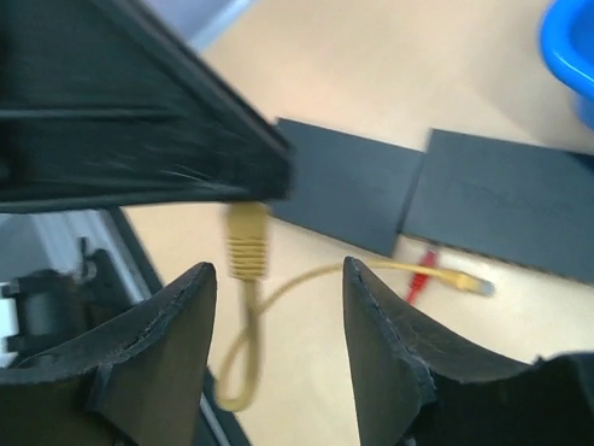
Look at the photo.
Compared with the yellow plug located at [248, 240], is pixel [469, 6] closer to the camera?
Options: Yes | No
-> No
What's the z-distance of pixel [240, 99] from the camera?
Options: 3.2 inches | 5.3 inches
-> 5.3 inches
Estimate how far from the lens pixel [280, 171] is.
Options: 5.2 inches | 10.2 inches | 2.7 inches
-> 5.2 inches
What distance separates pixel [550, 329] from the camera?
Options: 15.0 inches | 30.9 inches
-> 15.0 inches
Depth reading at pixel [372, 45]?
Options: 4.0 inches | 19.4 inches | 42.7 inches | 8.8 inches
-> 19.4 inches
